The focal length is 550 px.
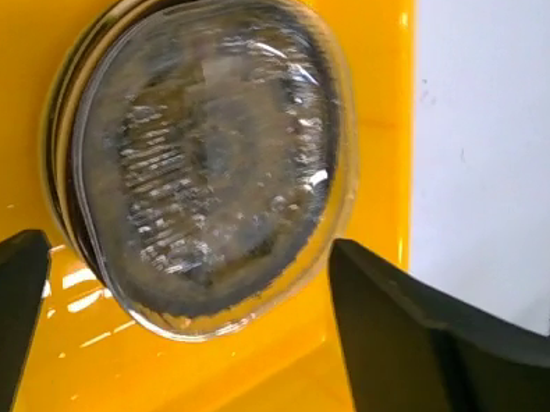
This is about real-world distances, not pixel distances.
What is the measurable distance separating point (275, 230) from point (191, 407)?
13.5cm

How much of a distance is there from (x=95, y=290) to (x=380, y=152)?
0.18 m

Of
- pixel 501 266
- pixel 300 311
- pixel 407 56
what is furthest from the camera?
pixel 501 266

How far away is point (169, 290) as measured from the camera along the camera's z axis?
0.807ft

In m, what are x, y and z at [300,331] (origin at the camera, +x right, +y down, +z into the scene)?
(0.017, 0.088, 0.390)

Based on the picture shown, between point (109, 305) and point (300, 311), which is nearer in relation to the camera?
point (109, 305)

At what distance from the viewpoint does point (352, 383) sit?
0.13 m

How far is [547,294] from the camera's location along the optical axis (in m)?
0.70

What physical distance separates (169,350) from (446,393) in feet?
0.83

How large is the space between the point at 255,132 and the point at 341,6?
3.88 inches

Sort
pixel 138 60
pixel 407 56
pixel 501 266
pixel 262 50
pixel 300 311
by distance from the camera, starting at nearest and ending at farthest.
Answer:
pixel 138 60 < pixel 262 50 < pixel 407 56 < pixel 300 311 < pixel 501 266

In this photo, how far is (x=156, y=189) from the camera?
237mm

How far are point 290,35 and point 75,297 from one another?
16.3cm

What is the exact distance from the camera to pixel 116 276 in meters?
0.22

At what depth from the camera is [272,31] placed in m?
0.25

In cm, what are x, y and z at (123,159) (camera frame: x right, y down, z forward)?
(-6.3, -1.9, 22.0)

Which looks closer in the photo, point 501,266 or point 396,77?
point 396,77

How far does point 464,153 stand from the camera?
487mm

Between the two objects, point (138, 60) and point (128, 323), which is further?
point (128, 323)

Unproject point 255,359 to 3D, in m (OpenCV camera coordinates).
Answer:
(-0.014, 0.101, 0.366)

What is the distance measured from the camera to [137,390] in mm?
306

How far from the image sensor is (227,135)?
0.847ft
